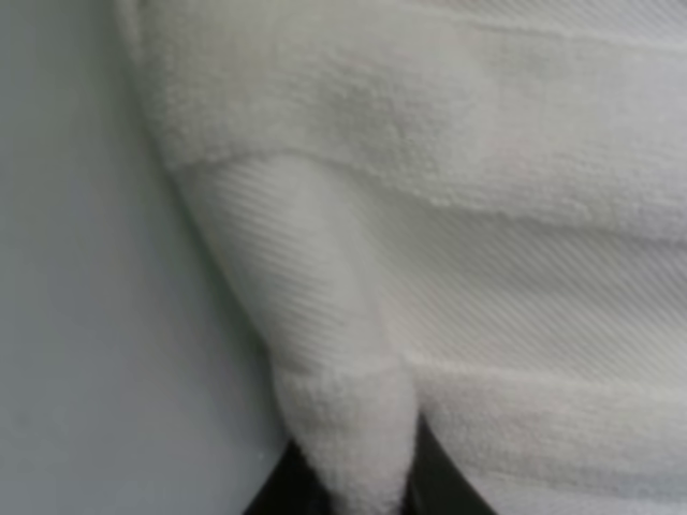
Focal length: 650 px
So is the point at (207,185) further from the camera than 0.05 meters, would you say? Yes.
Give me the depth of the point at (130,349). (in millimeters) 106 millimeters.
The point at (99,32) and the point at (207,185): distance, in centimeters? 2.6 centimeters.
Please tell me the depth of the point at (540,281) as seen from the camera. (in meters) 0.102 meters.
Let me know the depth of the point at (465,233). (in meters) 0.098 meters.
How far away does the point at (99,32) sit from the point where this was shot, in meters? 0.093 meters.
